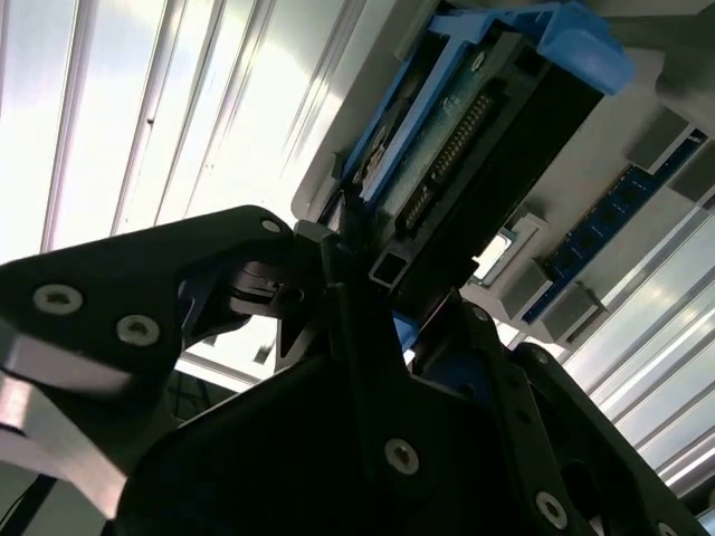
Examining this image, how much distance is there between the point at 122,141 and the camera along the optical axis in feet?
0.837

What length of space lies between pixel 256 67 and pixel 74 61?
0.098 meters

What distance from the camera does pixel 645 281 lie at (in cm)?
29.4

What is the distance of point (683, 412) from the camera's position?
1.160 ft

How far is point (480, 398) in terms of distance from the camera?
0.093 metres

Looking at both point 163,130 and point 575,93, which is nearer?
point 575,93

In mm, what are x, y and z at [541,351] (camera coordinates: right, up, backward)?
(50, -23, -120)

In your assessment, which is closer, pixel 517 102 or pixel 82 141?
pixel 517 102

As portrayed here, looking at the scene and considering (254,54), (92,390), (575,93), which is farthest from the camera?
(254,54)

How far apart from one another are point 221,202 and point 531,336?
227 millimetres

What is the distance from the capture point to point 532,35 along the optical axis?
0.095 m

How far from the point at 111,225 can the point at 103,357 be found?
0.256 meters

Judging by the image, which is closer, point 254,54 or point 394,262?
point 394,262

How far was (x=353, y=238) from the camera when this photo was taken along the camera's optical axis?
0.421 feet

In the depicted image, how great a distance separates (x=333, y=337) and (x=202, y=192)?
211mm

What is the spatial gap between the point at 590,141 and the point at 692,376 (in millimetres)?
220

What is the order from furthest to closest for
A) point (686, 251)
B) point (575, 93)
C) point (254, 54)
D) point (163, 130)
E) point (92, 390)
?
point (686, 251)
point (163, 130)
point (254, 54)
point (575, 93)
point (92, 390)

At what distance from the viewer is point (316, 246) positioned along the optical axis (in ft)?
0.384

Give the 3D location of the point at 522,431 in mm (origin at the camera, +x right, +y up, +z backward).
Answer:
(30, -30, -80)

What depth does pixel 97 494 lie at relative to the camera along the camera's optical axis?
61 mm

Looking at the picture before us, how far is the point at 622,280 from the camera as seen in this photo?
294 mm

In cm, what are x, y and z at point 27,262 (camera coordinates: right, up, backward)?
(-5.1, 0.0, -6.9)

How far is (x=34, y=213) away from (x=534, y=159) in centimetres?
30.5
